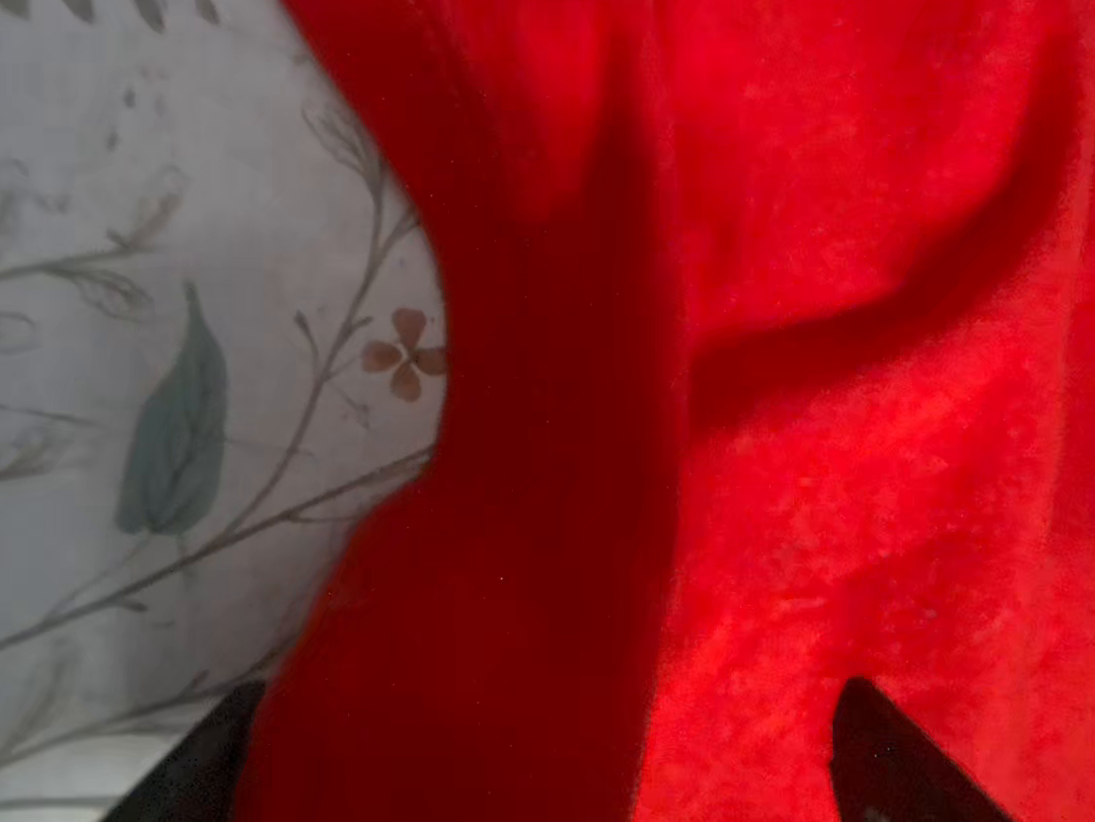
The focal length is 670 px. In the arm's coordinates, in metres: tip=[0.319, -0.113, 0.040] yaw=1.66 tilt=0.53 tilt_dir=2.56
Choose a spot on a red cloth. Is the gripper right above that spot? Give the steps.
Red cloth: at (926, 107)
Spot straight below the gripper: (489, 631)
Offset right in the picture ~ 0.068 m
Offset up in the picture ~ 0.086 m
Picture right, in the arm's axes = (cos(yaw), sin(yaw)) = (cos(1.66), sin(1.66)) = (-0.089, 0.996)
Picture up, in the arm's axes = (-sin(yaw), cos(yaw)) = (-0.996, -0.089)
Move = offset right * picture right + offset up * picture up = 0.068 * (-0.089, 0.996) + 0.086 * (-0.996, -0.089) = (-0.092, 0.060) m
New position = tip + move = (0.319, -0.113) + (-0.092, 0.060) = (0.227, -0.053) m
Distance to move = sqrt((-0.092)**2 + 0.060**2) = 0.110 m
Lined up (within 0.02 m)? 0.110 >= 0.02, so no
